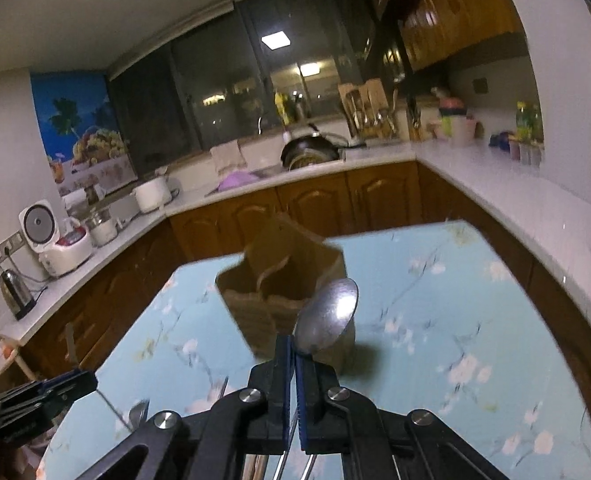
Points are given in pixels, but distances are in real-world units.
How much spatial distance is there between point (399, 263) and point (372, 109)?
4.170 feet

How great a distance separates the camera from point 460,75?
1.31 metres

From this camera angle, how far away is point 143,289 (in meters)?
1.25

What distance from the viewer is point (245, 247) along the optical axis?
153.7cm

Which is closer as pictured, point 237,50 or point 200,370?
point 200,370

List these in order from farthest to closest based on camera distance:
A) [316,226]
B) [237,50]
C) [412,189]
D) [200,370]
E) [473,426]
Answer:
[237,50], [316,226], [412,189], [200,370], [473,426]

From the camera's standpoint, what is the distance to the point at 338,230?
1.40m

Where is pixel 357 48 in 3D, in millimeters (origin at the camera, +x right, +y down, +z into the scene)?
(440, -1382, 1558)

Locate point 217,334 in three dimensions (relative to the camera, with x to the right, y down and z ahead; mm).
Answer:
(-135, 160, 437)

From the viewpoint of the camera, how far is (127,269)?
46.16 inches

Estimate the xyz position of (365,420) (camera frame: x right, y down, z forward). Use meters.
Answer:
(0.020, 0.049, 0.062)

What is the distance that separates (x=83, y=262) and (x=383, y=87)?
2137mm

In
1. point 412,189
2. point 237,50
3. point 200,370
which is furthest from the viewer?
point 237,50

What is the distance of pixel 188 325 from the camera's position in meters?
0.48

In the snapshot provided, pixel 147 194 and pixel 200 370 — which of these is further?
pixel 147 194

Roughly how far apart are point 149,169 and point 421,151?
2.17 metres

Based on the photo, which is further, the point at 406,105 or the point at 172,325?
the point at 406,105

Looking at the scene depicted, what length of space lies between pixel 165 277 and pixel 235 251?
17.44 inches

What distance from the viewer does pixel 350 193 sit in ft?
4.31

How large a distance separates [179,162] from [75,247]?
1.15 m

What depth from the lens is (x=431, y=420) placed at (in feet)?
0.20

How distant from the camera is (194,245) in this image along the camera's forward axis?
5.218 ft

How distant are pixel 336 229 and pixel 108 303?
1178 millimetres
